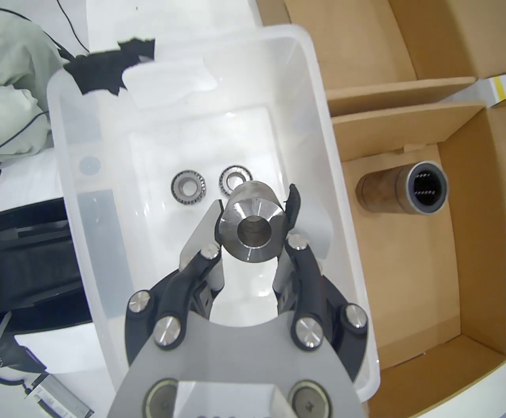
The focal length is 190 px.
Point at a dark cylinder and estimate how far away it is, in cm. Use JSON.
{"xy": [400, 191], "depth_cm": 16.7}
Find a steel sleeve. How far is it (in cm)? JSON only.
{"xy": [253, 232], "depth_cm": 10.7}
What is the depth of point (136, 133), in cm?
21.7
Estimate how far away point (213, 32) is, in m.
0.223
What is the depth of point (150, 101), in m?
0.176
